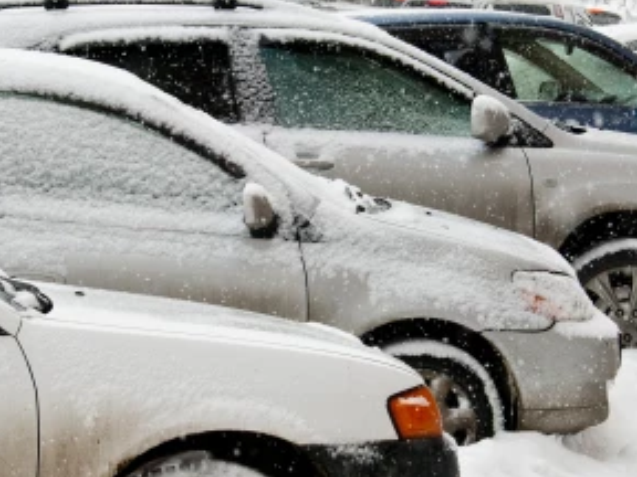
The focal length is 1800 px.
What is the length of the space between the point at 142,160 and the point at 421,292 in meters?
1.08

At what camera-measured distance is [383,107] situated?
26.1 feet

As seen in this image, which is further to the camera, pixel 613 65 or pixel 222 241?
pixel 613 65

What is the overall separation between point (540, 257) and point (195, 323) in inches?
90.6

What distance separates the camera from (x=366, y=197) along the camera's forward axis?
6603mm

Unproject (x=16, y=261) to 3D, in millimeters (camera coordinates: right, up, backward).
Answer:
(-960, -74, -5746)

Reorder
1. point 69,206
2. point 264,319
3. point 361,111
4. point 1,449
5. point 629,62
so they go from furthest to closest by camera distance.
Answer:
point 629,62
point 361,111
point 69,206
point 264,319
point 1,449

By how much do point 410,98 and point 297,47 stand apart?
559 millimetres

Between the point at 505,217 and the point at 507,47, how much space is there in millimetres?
2135

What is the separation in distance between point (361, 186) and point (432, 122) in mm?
502

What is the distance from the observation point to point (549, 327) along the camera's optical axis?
6.44 meters

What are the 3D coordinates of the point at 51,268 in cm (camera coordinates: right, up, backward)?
(-85, -10, -576)

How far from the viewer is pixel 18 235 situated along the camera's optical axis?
5776 millimetres

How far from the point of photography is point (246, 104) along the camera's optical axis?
25.3 ft

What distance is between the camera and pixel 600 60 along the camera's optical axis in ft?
33.5

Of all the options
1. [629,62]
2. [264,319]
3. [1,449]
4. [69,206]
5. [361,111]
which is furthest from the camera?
[629,62]

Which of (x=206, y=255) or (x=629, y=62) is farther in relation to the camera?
(x=629, y=62)

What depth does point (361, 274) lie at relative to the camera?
20.0 ft

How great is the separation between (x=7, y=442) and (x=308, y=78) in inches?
155

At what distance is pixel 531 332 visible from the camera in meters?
6.40

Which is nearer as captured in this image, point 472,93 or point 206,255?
point 206,255

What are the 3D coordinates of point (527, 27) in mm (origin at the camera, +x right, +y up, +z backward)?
(1157, 1169, -9947)

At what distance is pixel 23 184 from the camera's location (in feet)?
19.1
